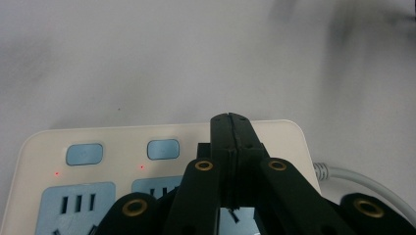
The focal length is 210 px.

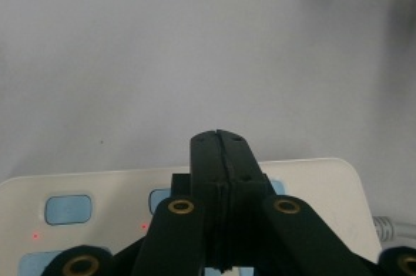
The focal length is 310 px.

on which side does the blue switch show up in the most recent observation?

Left

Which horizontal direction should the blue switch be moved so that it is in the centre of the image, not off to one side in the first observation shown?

Right

